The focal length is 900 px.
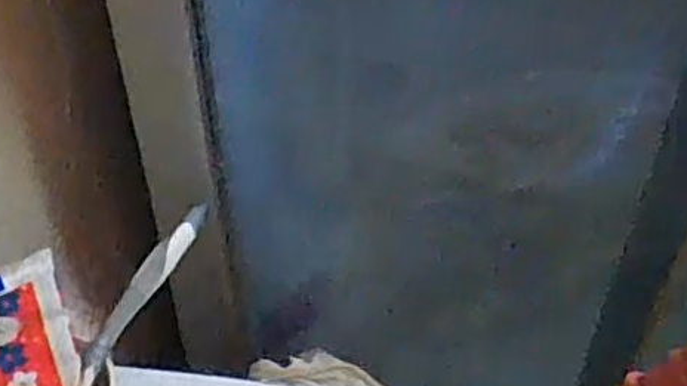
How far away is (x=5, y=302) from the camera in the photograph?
0.477 metres

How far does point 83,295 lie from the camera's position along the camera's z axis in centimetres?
77.7

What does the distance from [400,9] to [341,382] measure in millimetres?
331

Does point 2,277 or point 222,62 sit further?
point 222,62

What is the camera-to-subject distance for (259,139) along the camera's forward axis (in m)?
0.820

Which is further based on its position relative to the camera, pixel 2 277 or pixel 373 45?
pixel 373 45

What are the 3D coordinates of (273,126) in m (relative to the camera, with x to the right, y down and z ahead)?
(-0.064, -0.060, 0.817)

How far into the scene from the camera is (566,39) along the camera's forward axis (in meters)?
0.752

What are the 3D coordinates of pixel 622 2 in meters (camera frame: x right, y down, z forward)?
(0.218, -0.149, 0.716)

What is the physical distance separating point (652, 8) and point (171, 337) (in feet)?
1.649

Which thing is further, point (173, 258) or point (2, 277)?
point (173, 258)

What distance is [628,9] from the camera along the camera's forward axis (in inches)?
28.37

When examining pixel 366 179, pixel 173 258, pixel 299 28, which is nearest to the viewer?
pixel 173 258

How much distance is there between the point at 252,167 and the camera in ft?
2.724

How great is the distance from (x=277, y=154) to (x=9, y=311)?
14.95 inches

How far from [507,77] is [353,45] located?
0.449ft

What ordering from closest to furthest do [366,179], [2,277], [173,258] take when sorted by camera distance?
[2,277] → [173,258] → [366,179]

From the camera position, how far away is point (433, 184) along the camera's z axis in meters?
0.857

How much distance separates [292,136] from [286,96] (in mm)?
41

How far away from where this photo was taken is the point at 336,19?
2.533ft

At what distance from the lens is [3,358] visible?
498 mm

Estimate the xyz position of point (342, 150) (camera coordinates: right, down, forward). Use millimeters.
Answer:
(-1, -40, 833)
